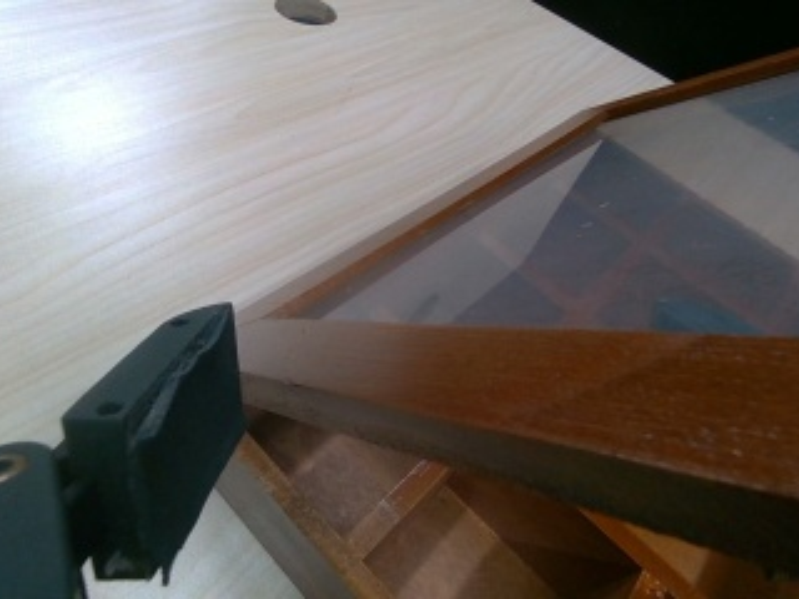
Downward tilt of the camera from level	49°
